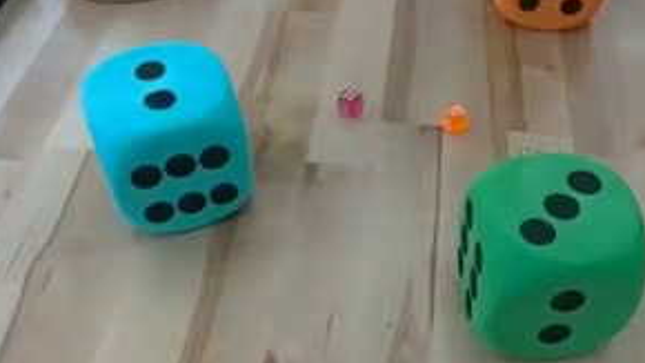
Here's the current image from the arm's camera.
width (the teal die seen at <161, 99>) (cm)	7.8
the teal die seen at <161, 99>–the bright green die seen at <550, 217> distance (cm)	21.5
